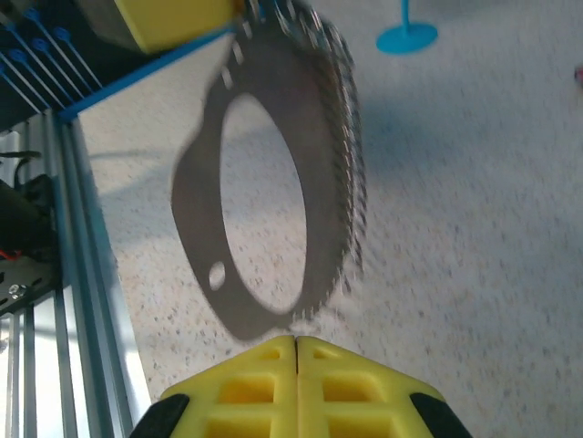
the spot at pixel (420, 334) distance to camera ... 9.0 in
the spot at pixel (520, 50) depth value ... 14.8 in
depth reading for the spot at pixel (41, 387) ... 10.9 in
